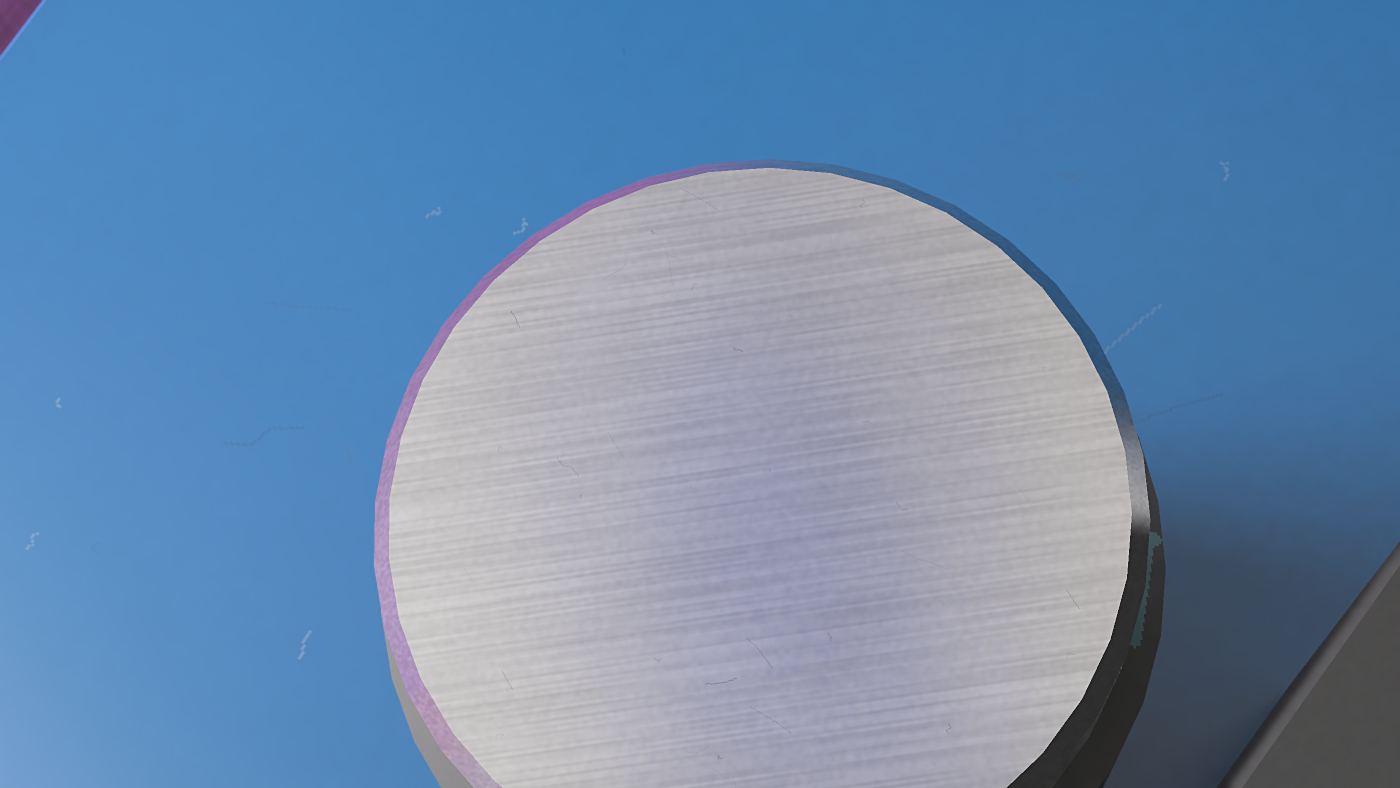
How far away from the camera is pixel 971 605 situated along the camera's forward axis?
0.215 m

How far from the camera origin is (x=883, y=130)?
37.0 cm

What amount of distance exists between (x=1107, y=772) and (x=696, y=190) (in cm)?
7.5

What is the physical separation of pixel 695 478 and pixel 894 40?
0.172 m

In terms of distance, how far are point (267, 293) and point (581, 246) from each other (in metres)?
0.151

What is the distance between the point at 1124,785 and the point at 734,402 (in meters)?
0.135

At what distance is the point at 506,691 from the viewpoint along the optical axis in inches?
8.51

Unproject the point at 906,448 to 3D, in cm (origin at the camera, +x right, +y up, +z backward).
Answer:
(2.1, -0.6, -22.1)

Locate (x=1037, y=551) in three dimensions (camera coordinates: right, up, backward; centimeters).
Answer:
(3.3, -1.6, -21.6)

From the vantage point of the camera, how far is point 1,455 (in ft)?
1.197

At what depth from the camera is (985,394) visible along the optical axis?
222 millimetres

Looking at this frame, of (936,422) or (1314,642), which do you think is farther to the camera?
(1314,642)

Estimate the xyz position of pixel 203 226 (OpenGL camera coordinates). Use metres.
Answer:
(-0.086, 0.029, -0.376)

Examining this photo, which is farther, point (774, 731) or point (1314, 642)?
point (1314, 642)

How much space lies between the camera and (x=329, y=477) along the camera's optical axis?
35.8cm

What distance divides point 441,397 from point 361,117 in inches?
6.43

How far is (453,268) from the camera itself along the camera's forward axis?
14.52 inches

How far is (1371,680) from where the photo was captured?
0.535 ft

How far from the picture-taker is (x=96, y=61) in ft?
1.276

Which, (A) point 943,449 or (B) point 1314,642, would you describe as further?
(B) point 1314,642

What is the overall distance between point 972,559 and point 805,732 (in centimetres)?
2.4
